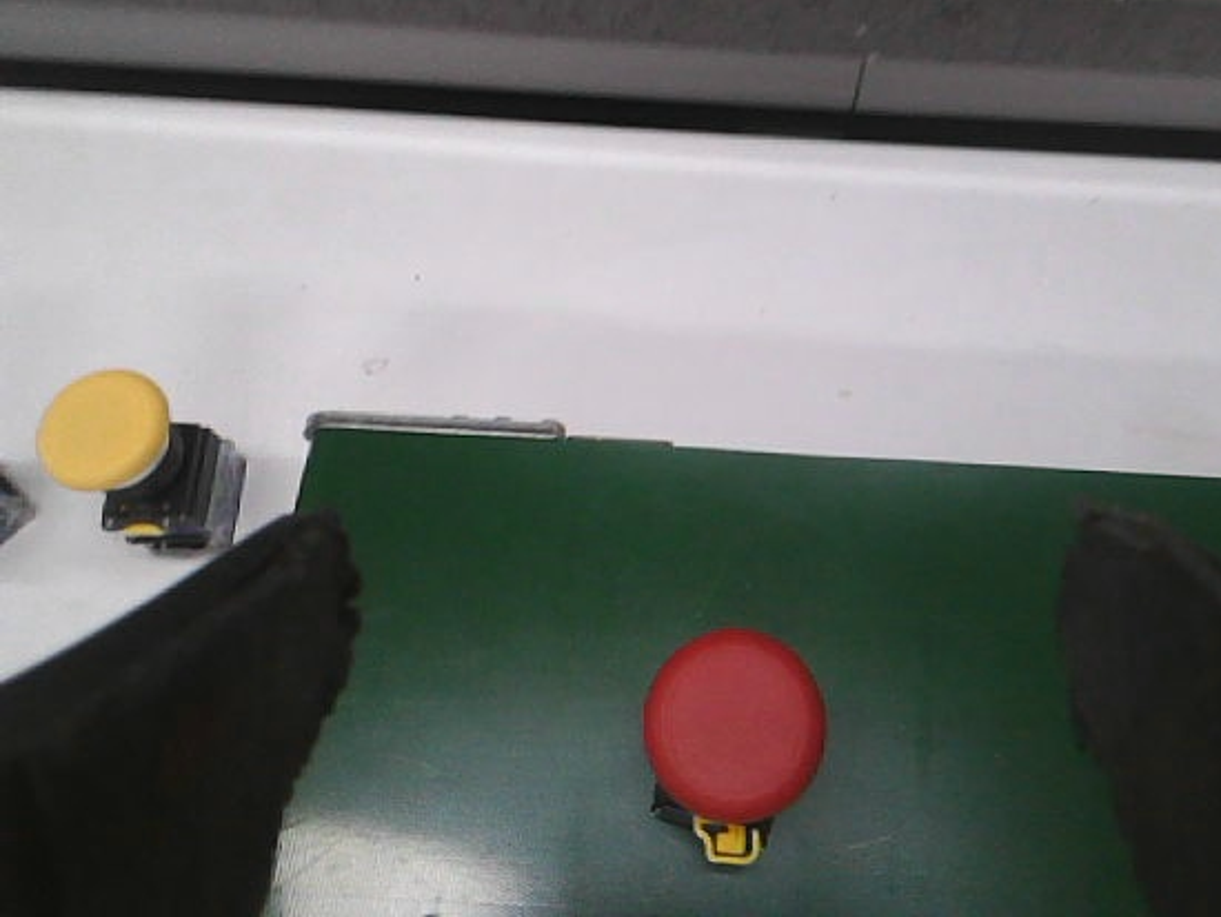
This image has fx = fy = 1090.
Query: Please determine how far apart the yellow button at 101,438 and the red button at 733,718 are. Round it.
Result: 21cm
Query: Determine the physical width of the red button at 733,718. Round it.
Result: 4cm
Query: Please compare the red button at 733,718 and the yellow button at 101,438 and say which is nearer to the camera.
Result: The red button
Query: How much is the width of the yellow button at 101,438? Round it.
Result: 4cm
